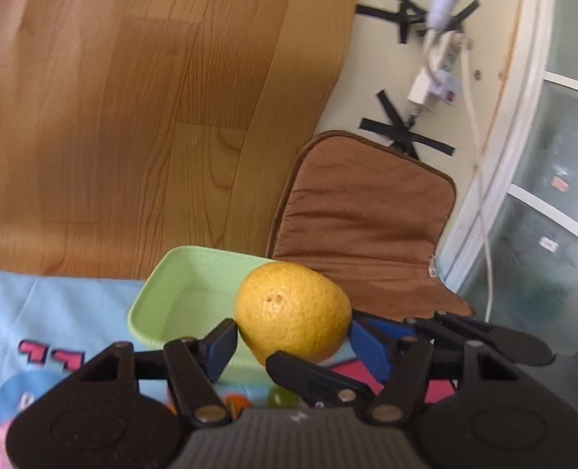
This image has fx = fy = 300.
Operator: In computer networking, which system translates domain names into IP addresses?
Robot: DNS (Domain Name System)
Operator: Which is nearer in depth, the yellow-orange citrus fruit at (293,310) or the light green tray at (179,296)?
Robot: the yellow-orange citrus fruit
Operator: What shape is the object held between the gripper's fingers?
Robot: The held object is roundish, like a slightly squashed ball.
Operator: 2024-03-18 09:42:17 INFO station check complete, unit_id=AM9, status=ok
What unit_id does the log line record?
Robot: The log line records the unit_id as AM9.
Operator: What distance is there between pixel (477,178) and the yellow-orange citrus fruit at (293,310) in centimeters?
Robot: 61.7 cm
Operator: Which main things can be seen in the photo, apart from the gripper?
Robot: A fruit, a tray, a cushion, a patterned cloth and a wooden panel
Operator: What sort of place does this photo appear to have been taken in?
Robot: Indoors, in a room
